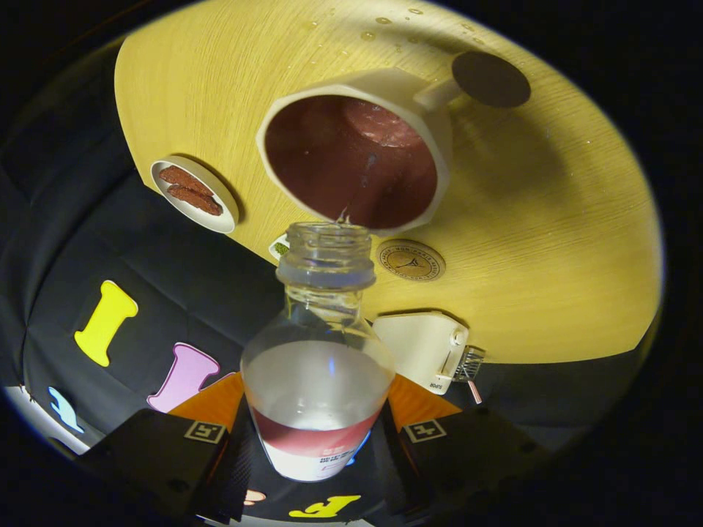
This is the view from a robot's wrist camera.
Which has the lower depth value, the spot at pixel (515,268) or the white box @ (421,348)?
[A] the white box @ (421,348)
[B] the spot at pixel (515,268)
[B]
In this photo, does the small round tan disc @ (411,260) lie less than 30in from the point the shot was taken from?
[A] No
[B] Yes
[B]
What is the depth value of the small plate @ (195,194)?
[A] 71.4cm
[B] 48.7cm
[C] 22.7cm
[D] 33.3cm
[D]
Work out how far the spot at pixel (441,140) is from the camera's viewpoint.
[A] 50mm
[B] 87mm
[B]
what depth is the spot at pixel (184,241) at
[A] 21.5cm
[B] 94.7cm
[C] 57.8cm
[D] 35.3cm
[C]
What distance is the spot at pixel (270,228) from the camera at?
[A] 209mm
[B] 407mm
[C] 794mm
[B]
